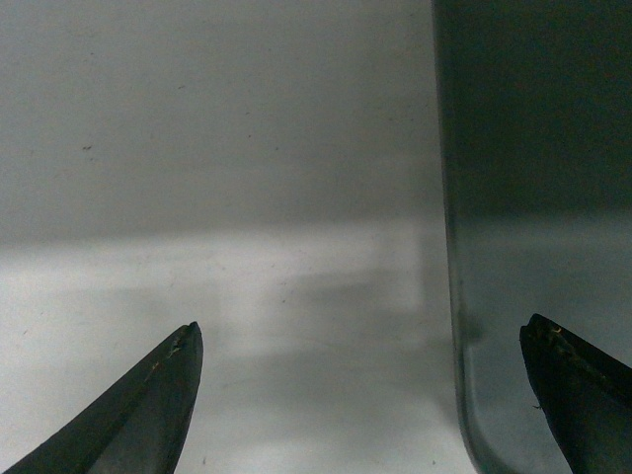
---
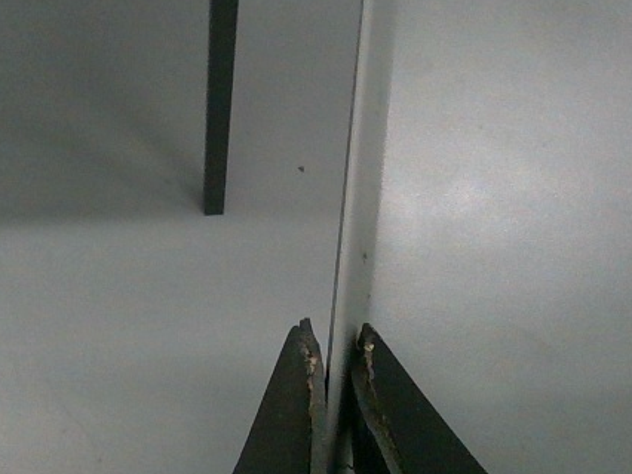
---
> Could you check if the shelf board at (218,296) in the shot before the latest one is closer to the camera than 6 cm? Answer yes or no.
No.
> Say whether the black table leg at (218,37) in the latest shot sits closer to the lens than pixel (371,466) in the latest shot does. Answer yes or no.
No.
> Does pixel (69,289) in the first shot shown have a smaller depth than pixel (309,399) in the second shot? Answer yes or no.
No.
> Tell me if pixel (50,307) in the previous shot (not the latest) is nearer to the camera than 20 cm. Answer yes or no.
Yes.
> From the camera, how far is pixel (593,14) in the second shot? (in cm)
12.8 cm.
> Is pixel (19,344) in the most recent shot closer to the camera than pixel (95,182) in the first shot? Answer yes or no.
No.
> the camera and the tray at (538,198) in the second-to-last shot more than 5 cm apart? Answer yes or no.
Yes.
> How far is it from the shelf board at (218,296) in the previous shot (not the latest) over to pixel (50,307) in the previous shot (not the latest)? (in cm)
5.0 cm.
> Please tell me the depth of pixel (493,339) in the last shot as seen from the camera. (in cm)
11.0 cm.
